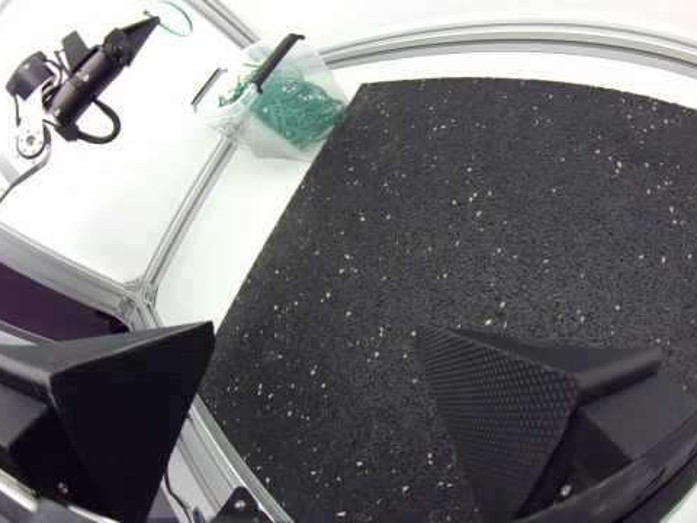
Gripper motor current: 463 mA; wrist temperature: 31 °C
How far off is the spot at (x=524, y=25) from whoever took this picture?
The spot at (x=524, y=25) sits about 33.2 centimetres away.

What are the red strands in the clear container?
They're green, not red; they look like bands or string.

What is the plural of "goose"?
Geese

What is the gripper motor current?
463 mA

If I'm looking through this camera, how far away is the mat at (x=522, y=205)?
Roughly 28.8 centimetres.

Checking: how far is the spot at (x=103, y=22) from my camera right now?
About 43.9 centimetres.

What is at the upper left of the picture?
It is a robot arm with a black gripper.

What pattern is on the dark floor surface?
It is scattered with small pale speckles.

